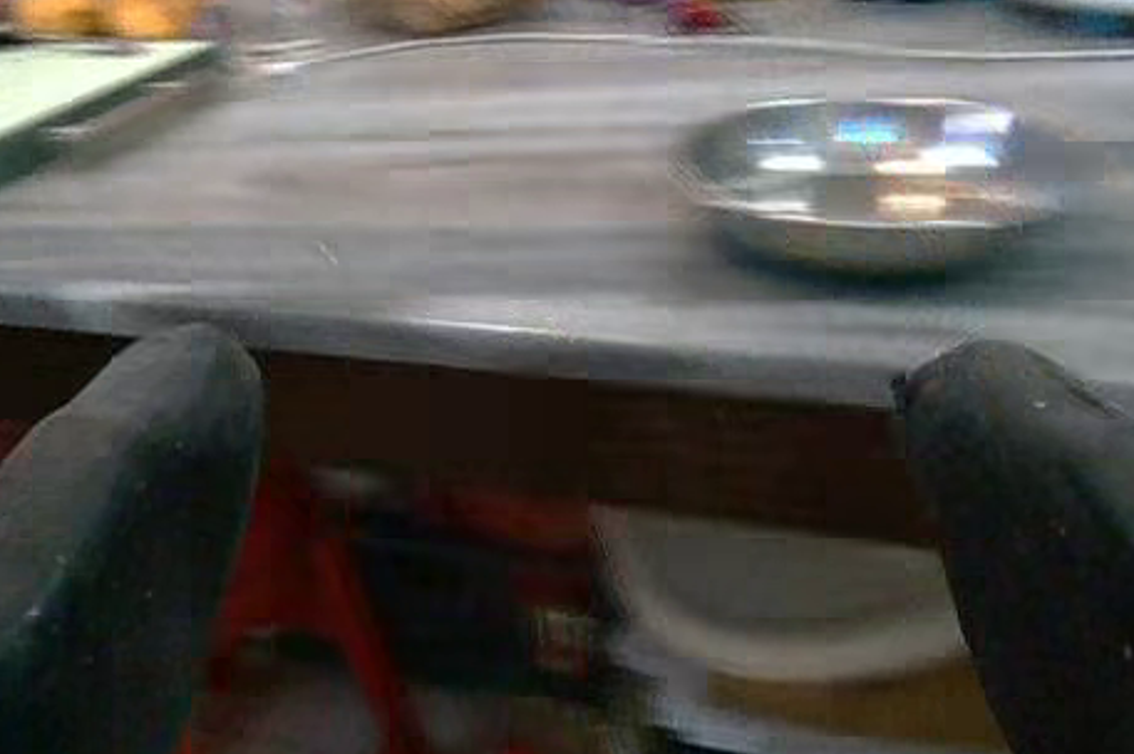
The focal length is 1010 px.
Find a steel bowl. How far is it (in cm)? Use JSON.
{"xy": [879, 177], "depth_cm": 34.6}
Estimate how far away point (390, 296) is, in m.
0.315
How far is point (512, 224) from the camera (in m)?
0.356
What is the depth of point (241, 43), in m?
0.660
